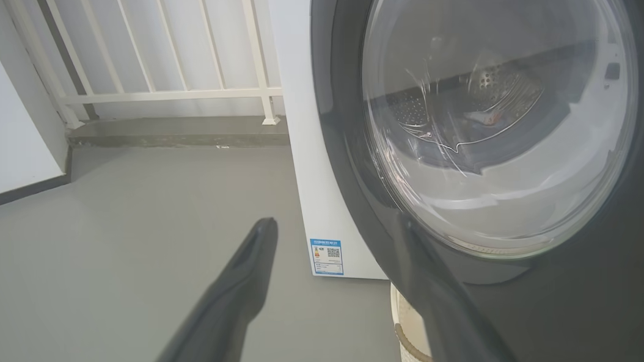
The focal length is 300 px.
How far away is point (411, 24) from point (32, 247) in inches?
47.17

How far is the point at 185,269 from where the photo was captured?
2.543 ft

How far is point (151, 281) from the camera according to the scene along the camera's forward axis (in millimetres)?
750

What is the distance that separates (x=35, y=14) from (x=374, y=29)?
5.304 feet

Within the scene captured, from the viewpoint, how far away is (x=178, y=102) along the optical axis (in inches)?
56.44

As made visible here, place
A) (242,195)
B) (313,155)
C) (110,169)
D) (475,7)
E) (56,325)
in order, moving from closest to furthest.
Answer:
1. (475,7)
2. (313,155)
3. (56,325)
4. (242,195)
5. (110,169)

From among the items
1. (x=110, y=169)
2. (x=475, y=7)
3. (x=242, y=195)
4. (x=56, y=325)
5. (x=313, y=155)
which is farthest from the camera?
(x=110, y=169)

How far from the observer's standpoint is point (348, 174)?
0.477m

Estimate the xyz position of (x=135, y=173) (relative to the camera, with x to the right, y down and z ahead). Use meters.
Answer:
(-0.779, -0.032, 1.290)

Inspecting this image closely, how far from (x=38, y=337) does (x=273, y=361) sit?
20.31 inches

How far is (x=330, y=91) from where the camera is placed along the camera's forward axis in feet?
1.393

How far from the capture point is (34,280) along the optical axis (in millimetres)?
792

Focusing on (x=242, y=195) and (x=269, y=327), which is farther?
(x=242, y=195)

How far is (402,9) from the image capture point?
391 millimetres

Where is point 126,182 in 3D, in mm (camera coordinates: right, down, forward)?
(-778, 6, 1229)

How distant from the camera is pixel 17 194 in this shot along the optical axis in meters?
1.213

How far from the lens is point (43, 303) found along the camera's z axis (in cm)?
72.5

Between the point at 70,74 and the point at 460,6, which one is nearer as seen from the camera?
the point at 460,6

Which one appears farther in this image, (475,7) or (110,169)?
(110,169)

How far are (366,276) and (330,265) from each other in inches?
3.21

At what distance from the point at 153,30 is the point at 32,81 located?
57.7 cm

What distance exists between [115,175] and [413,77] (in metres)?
1.334

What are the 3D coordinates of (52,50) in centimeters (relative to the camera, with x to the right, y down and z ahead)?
(-120.0, -58.4, 133.4)
